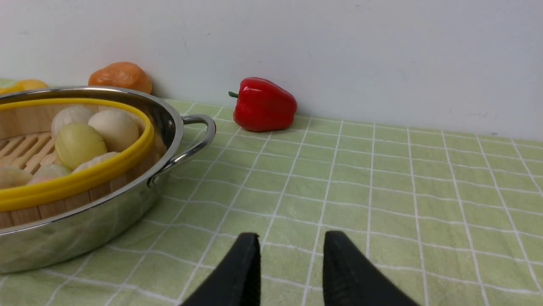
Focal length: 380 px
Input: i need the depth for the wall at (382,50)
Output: Around 53.3cm
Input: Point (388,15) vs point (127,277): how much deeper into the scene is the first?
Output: Around 17.6cm
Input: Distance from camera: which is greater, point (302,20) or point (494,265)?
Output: Point (302,20)
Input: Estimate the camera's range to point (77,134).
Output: Around 37.8cm
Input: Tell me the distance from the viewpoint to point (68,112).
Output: Around 43.2cm
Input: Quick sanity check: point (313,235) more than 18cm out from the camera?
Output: Yes
